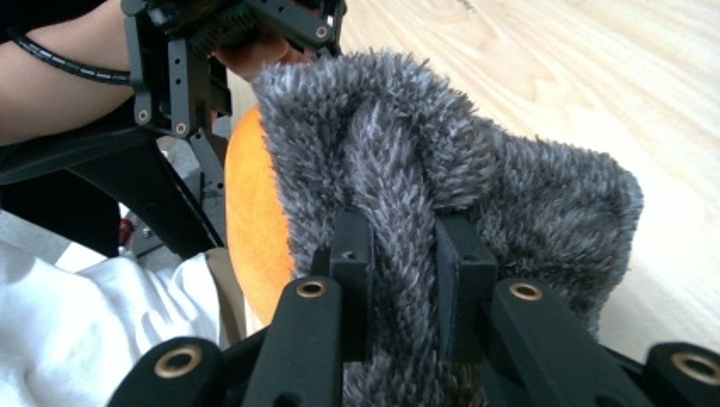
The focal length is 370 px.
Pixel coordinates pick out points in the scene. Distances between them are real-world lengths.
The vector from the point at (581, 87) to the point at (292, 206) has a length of twenty-four centimetres.
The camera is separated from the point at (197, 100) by nineteen centimetres.
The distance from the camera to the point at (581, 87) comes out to twenty-five centimetres.
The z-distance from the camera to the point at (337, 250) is eight centimetres.
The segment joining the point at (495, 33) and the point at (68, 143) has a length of forty-three centimetres.
